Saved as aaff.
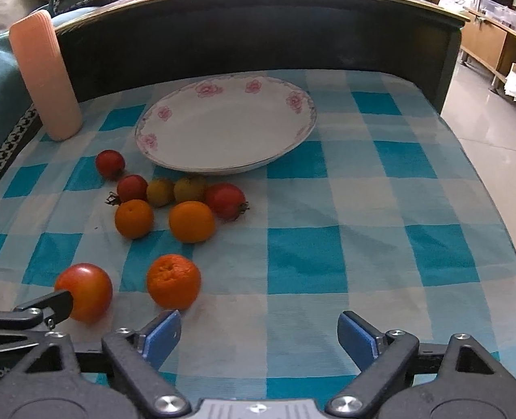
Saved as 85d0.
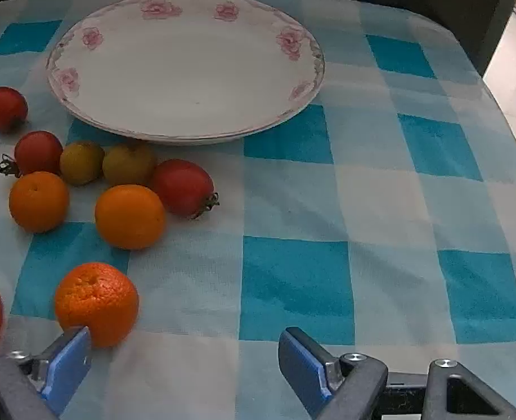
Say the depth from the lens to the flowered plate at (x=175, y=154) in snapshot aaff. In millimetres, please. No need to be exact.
290
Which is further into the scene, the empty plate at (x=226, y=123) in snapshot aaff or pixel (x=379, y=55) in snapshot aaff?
pixel (x=379, y=55) in snapshot aaff
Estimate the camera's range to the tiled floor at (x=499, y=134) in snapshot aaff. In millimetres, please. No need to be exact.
881
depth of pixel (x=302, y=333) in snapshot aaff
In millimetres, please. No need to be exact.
177
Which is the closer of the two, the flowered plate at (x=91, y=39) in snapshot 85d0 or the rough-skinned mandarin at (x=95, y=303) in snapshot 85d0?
rough-skinned mandarin
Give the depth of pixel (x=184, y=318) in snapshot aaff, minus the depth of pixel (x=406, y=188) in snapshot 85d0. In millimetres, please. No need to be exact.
-64
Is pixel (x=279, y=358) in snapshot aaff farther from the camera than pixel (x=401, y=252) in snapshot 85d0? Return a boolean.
false
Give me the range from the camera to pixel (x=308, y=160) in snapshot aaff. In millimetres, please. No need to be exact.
286
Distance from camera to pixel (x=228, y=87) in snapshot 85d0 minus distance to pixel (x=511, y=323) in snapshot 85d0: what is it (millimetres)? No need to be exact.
76
